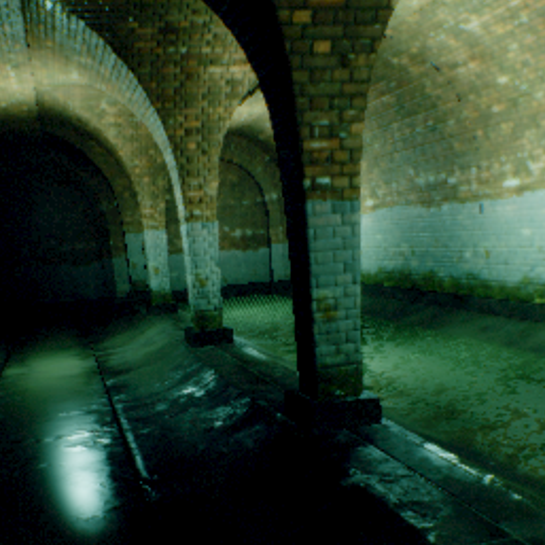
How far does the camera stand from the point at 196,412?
7208 millimetres

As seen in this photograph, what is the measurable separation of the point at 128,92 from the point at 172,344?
3.76m

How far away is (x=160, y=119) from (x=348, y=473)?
6598 mm

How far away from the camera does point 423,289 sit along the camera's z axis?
1379 cm

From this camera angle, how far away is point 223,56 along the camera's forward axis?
9.43m

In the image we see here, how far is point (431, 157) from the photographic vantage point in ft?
42.9

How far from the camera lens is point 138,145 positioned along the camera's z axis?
14.4m

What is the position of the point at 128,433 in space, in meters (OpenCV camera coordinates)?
(-1.54, 1.73, 6.96)

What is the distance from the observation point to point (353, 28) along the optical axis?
5244 mm

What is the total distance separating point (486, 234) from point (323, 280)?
23.0 ft

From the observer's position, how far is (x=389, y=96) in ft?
43.2

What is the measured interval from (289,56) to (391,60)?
729 centimetres

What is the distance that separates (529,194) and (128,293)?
39.2ft

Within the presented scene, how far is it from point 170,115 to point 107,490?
5691 mm

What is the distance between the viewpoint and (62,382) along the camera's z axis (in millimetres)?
10557

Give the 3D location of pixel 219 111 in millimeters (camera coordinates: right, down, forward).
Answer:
(-759, -2123, 9912)

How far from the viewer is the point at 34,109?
1378 cm

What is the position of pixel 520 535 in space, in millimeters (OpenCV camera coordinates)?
(1280, 1365, 3378)
